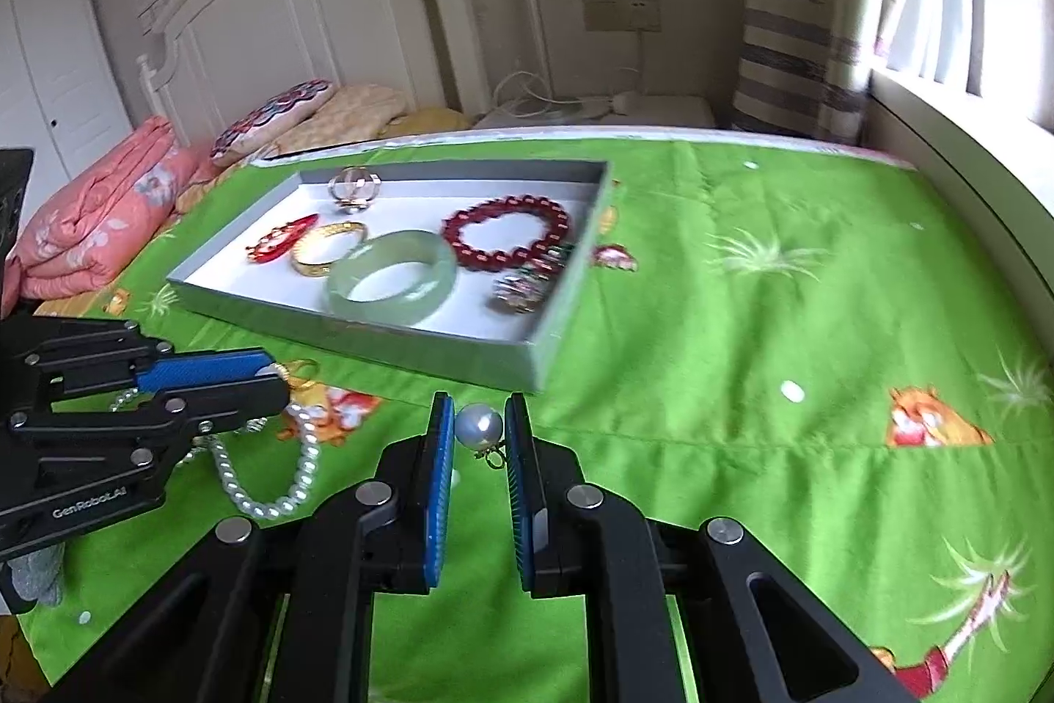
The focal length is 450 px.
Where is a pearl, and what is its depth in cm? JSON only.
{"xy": [477, 423], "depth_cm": 11.7}
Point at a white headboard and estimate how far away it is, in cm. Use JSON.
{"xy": [282, 9], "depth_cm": 105.0}
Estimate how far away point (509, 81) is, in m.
1.016
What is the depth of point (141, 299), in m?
0.346
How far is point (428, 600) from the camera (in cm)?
12.6
